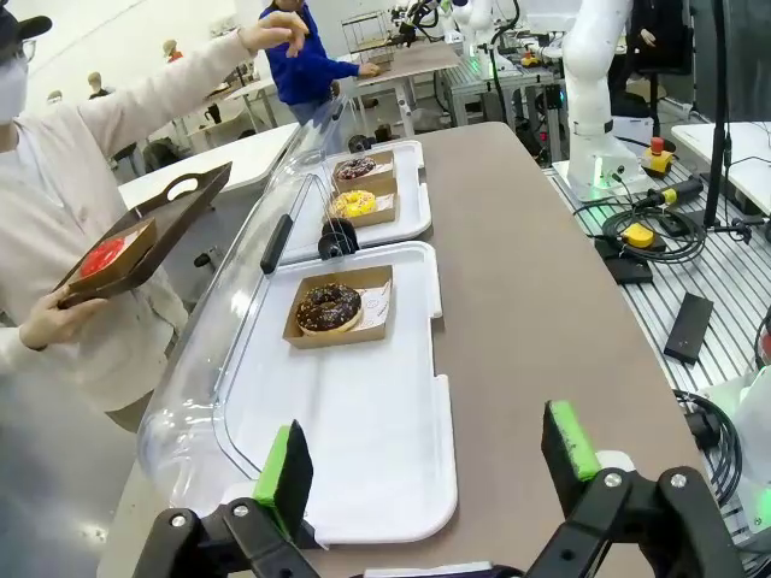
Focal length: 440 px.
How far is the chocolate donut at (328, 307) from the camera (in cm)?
61.6
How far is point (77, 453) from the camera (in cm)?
169.3
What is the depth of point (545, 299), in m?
0.55
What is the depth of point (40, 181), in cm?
49.3
